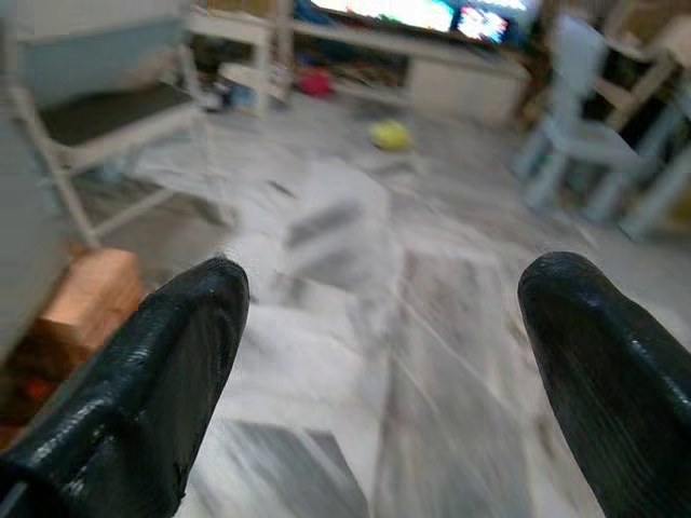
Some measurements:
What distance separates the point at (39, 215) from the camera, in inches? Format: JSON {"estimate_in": 30.7}
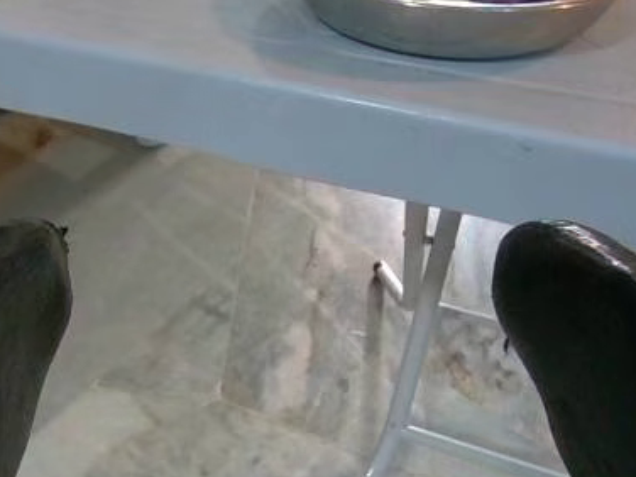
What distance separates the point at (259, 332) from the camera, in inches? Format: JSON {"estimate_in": 45.8}
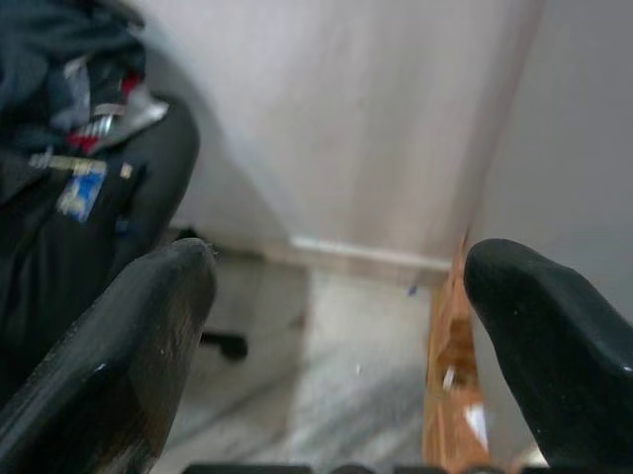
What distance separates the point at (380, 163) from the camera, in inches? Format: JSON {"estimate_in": 29.6}
